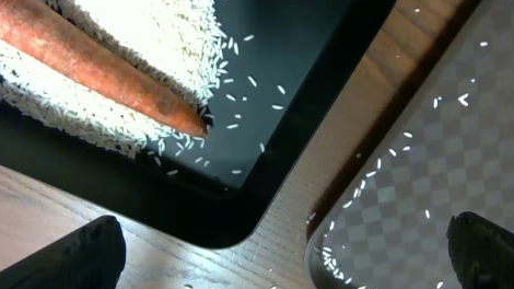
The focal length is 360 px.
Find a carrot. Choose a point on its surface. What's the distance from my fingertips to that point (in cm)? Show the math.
Where the fingertips would meet: pixel (280, 233), depth ≈ 9.5 cm
Carrot: pixel (14, 15), depth ≈ 16.8 cm
Ahead = object depth − fingertip depth = 16.8 − 9.5 = 7.3 cm
Right of the fingertips ≈ -12.7 cm
Down from the fingertips ≈ -7.8 cm
Distance = √(ahead² + right² + down²) = √(7.3² + (-12.7)² + (-7.8)²) = 16.6 cm
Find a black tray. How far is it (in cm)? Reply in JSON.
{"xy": [314, 14], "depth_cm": 20.5}
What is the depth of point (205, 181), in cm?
23.1
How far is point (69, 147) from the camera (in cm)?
21.0
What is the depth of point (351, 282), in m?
0.263
